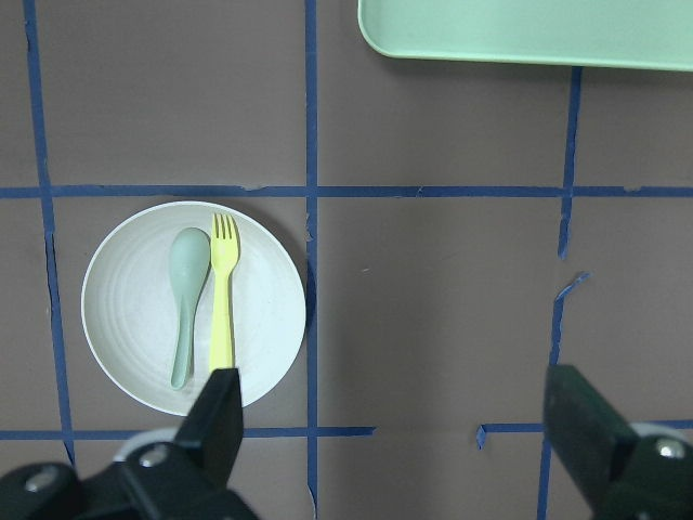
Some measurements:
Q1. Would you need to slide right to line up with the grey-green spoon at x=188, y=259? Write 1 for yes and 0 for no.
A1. 0

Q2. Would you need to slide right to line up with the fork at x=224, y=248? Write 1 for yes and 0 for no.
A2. 0

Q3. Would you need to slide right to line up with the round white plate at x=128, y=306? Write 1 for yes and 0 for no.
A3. 0

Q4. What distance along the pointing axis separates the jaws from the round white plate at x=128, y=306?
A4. About 11.6 in

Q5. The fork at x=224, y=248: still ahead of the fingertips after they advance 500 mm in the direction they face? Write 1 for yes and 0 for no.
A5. 0

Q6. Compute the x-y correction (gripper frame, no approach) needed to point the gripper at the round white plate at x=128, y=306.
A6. 9.0 in to the left; 2.7 in down

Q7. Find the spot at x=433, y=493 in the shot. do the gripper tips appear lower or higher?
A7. Higher

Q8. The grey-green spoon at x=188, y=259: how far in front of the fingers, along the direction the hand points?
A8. About 11.3 in

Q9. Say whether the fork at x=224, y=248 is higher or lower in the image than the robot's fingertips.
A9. Higher

